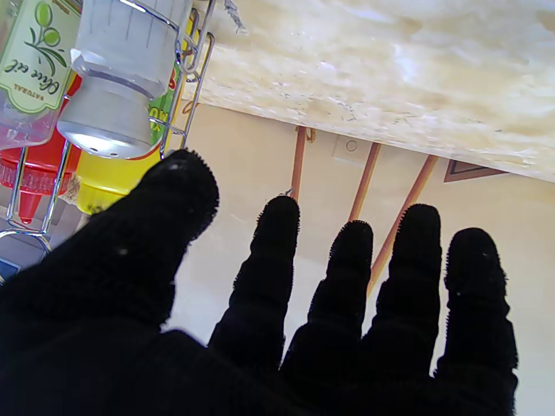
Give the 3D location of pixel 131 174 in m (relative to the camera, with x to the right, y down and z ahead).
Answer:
(-0.082, -0.019, 0.186)

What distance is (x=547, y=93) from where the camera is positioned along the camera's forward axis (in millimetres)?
158

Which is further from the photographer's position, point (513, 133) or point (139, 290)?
point (513, 133)

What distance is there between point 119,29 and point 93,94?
0.028 meters

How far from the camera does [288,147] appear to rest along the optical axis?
42.9 centimetres

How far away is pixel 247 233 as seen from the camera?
43.2 centimetres

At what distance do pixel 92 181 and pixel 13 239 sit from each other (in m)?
0.445

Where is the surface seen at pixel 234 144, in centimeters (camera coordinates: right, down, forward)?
(-5.9, -8.8, 44.8)

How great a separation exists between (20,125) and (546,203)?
1.423ft

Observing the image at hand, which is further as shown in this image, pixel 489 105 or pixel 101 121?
pixel 489 105

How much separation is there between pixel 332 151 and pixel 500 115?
0.224 m

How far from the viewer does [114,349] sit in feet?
0.175

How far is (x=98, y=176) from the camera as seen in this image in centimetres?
17.7

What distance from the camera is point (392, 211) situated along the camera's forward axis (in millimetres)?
378

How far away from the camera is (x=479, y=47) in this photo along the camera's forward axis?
0.460 ft

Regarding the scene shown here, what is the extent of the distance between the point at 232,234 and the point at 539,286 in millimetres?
362

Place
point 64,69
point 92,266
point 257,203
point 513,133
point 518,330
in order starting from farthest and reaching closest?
point 257,203 > point 518,330 > point 513,133 > point 64,69 > point 92,266

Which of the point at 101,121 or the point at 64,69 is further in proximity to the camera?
the point at 64,69

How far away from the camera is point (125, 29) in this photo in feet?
0.432

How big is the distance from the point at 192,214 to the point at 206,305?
380mm

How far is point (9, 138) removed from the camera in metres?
0.151

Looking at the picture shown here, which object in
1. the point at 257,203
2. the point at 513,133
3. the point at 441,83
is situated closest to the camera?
the point at 441,83

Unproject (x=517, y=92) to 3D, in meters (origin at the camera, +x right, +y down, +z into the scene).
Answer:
(0.133, -0.064, 0.166)
